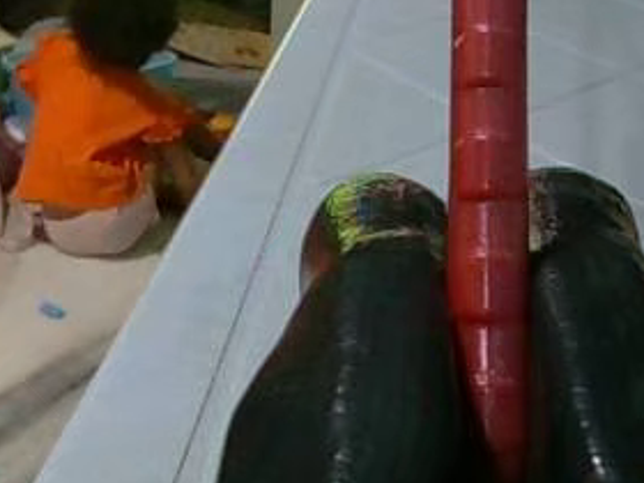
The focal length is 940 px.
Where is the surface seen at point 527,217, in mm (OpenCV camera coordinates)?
(17, -2, 78)

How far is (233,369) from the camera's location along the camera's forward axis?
9.36 inches

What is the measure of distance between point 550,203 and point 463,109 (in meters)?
0.012

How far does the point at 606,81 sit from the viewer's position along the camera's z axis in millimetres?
425

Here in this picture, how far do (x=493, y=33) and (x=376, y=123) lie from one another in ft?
0.943

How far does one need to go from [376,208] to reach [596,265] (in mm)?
23

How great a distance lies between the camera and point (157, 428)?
0.721 ft

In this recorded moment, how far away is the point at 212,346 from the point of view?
0.245m

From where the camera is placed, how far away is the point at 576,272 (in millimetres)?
72

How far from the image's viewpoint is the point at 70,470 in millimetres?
208

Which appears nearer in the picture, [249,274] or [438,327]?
[438,327]

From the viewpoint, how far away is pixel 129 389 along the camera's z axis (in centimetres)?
23.1

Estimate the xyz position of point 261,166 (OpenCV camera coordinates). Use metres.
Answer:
(-0.021, -0.027, 0.335)

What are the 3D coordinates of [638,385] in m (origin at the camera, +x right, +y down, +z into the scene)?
(0.021, 0.010, 0.062)

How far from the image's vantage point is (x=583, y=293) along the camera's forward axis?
7.0cm

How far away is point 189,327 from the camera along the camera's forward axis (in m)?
0.252

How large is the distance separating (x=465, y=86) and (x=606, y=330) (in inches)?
1.10
